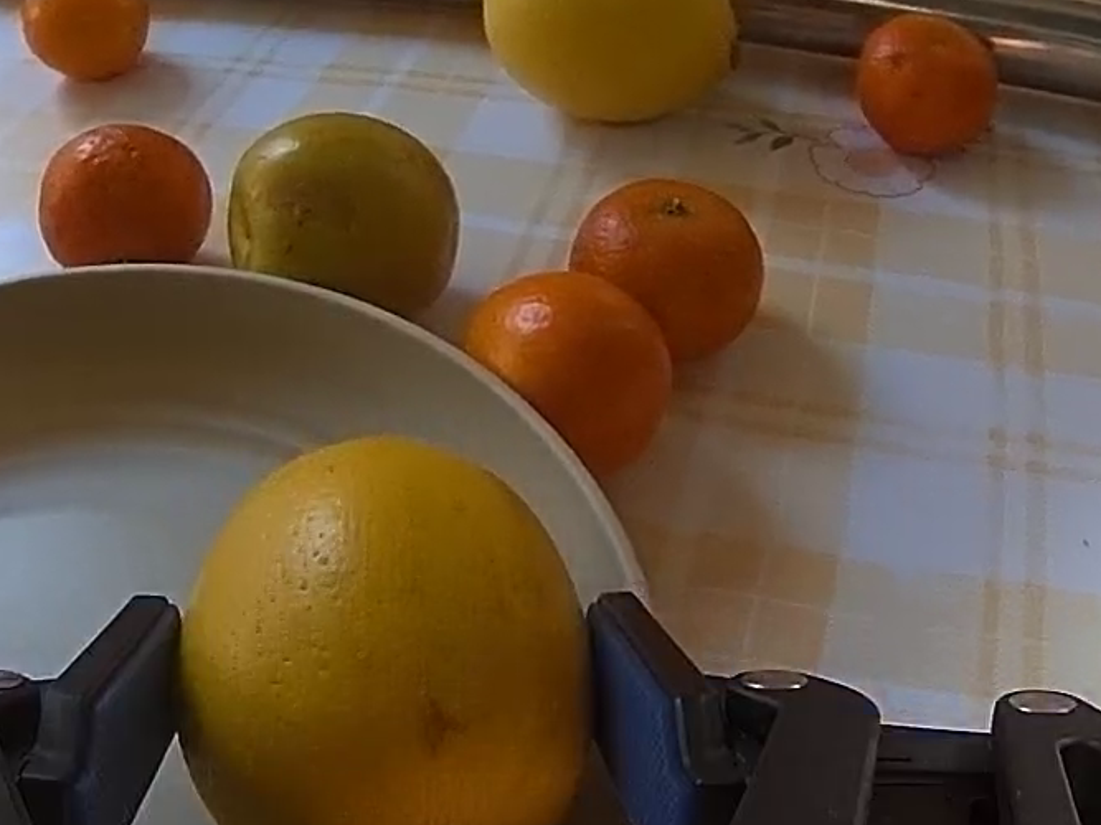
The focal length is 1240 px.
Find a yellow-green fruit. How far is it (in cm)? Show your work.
Location: (335, 200)
Endpoints: (235, 172), (457, 236)
Size in pixels = sqrt((457 - 235)^2 + (236 - 172)^2) = 231 px
Actual size ≈ 4.5 cm
Distance = focal length * actual size / size in pixels = 1240 * 4.5 / 231 = 24.2 cm
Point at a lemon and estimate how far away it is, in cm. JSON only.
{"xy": [609, 20], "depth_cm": 27.5}
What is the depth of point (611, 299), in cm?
20.8
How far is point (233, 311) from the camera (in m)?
0.227
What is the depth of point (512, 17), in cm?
28.7
